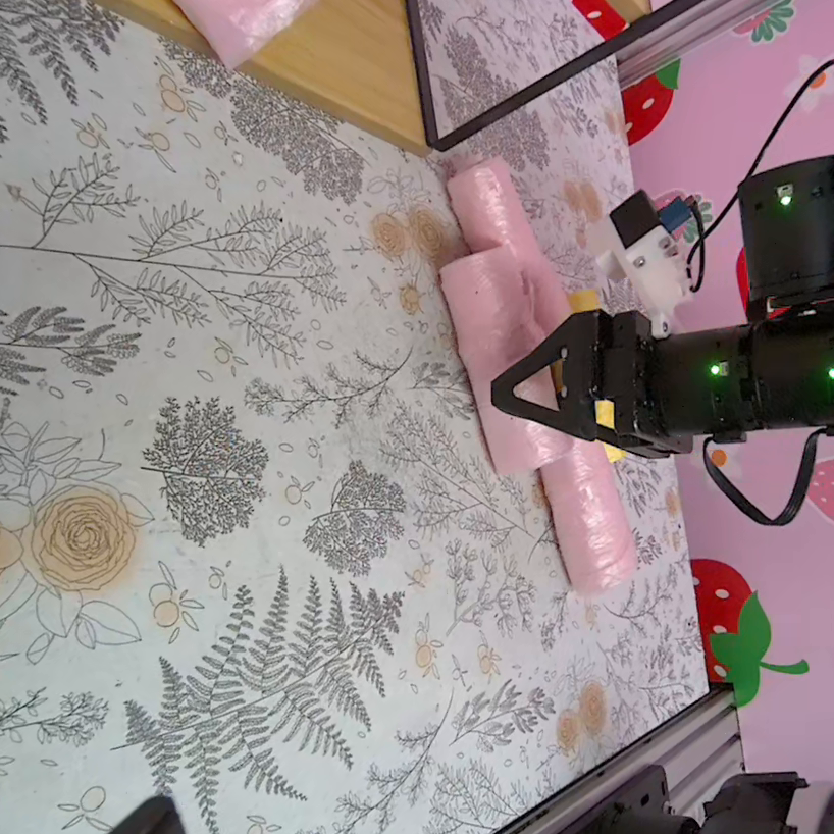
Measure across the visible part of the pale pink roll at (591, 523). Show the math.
Physical span ≈ 10.1 cm
Opposite edges: (570, 451), (610, 588)
Span in the image = √((610 − 570)² + (588 − 451)²) = 143 px
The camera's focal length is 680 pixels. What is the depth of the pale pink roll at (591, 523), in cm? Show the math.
Distance = focal length × physical span ÷ span in the image = 680 × 10.1 ÷ 143 = 48.0 cm
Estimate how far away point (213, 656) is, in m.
0.30
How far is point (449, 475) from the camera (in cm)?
43.6
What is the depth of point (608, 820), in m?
0.48
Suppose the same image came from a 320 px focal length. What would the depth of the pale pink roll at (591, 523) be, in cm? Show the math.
Distance = focal length × physical span ÷ span in the image = 320 × 10.1 ÷ 143 = 22.6 cm
